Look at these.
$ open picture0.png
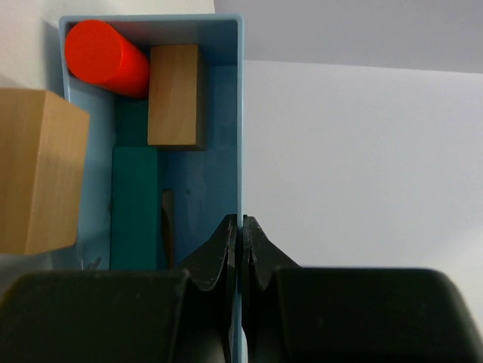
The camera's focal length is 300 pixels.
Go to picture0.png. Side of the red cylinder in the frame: left.
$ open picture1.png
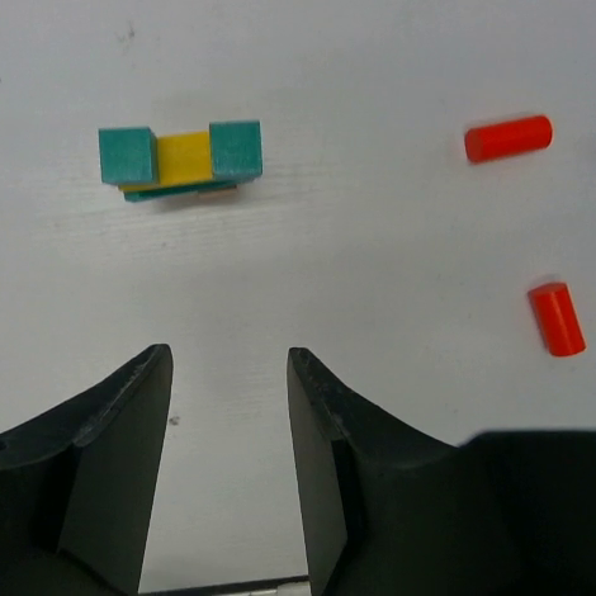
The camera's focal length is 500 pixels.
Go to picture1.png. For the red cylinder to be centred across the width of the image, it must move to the left.
